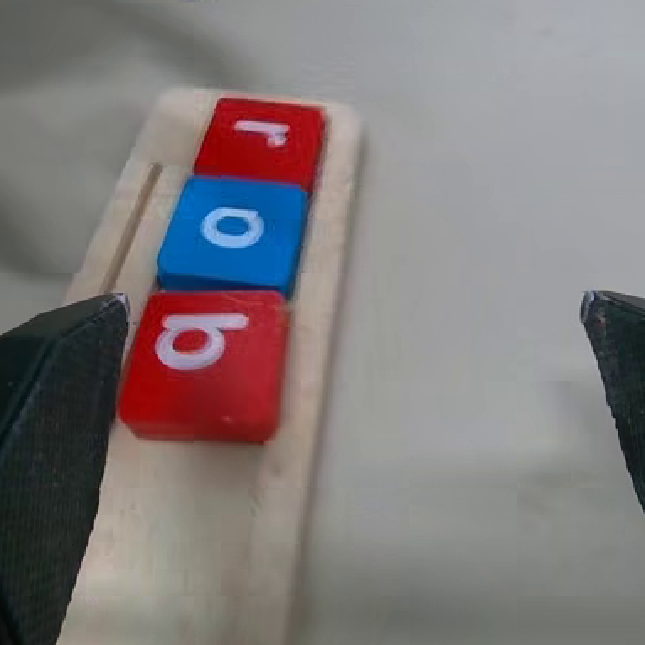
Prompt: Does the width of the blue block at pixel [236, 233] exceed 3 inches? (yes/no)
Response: no

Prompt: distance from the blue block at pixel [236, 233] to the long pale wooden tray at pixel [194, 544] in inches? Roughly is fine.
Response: Just about 3 inches.

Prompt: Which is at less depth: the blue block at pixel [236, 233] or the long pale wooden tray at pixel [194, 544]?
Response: The long pale wooden tray is nearer the lens.

